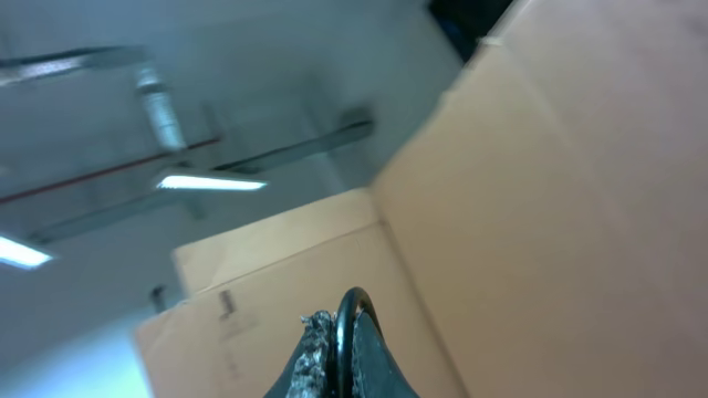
Input: What's the distance from my viewpoint to the surface at (x=266, y=92)? Use a full sentence.
Output: By my estimate, the surface at (x=266, y=92) is 3.63 m from the camera.
Input: When you look at this picture and think about how far things are from the camera, which would you say is nearer, the surface at (x=185, y=379) or the surface at (x=117, y=128)? Use a full sentence.
Output: Looking at the surface at (x=185, y=379) and the surface at (x=117, y=128), what sits nearer the lens is the surface at (x=185, y=379).
Input: How far does the camera sit from the surface at (x=55, y=54)? Use a full sentence.
Output: Seen from the camera, the surface at (x=55, y=54) lies at a depth of 2.38 m.
Input: The surface at (x=405, y=22) and the surface at (x=690, y=190): which one is nearer to the camera? Use a full sentence.
Output: Of the surface at (x=690, y=190) and the surface at (x=405, y=22), the one nearer the lens is the surface at (x=690, y=190).
Input: Find the distance between the surface at (x=55, y=54) and the surface at (x=405, y=22). Use a full sentence.
Output: The distance from the surface at (x=55, y=54) to the surface at (x=405, y=22) is 2.47 m.
Input: Can you tell how far the surface at (x=455, y=66) is from the camera? Use a full sentence.
Output: The camera is separated from the surface at (x=455, y=66) by 2.50 m.
